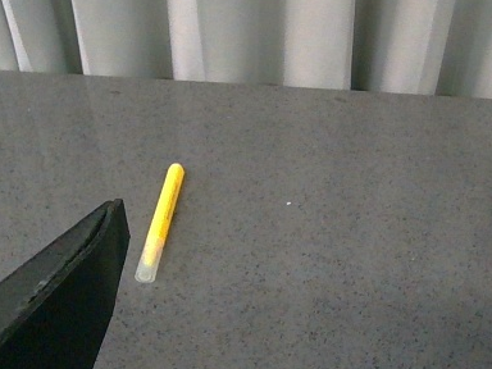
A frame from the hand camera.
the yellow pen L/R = left
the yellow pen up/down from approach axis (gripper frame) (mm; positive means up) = -228
